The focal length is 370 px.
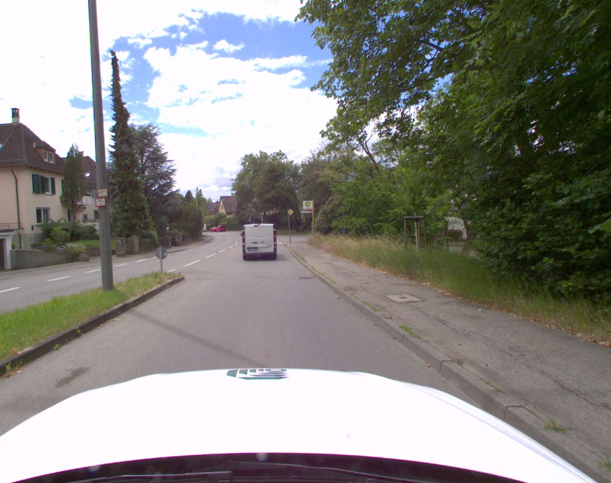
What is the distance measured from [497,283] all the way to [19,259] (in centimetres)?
2706

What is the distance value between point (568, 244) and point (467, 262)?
2.67 metres

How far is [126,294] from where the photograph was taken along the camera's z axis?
7.62 metres

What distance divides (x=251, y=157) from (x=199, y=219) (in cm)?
2592

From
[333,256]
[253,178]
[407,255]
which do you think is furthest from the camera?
[253,178]

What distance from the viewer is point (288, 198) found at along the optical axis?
5590cm

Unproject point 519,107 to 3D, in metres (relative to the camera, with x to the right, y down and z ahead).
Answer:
(3.09, -1.97, 5.96)

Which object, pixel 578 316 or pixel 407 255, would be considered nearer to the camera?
pixel 578 316

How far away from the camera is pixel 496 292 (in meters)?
6.52

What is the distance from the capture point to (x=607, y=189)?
5376mm

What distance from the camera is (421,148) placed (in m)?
11.1

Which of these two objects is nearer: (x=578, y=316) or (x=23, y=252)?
(x=578, y=316)

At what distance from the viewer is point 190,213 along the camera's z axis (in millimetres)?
44643

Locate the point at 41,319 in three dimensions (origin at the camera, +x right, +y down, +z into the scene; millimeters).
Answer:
(-4127, 1206, 5252)

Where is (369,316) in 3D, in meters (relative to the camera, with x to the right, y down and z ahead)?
(1.03, 1.26, 6.61)

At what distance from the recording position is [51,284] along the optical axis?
12.3 m

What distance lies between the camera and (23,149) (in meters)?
28.2

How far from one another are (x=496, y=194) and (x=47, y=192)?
3562 cm

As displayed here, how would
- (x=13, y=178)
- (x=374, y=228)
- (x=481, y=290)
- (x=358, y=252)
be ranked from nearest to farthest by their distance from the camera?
(x=481, y=290) → (x=358, y=252) → (x=374, y=228) → (x=13, y=178)

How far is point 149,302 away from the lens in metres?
7.92

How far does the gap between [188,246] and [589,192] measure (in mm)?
36147

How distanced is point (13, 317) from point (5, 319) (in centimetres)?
12

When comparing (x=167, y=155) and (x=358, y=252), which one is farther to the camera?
(x=167, y=155)
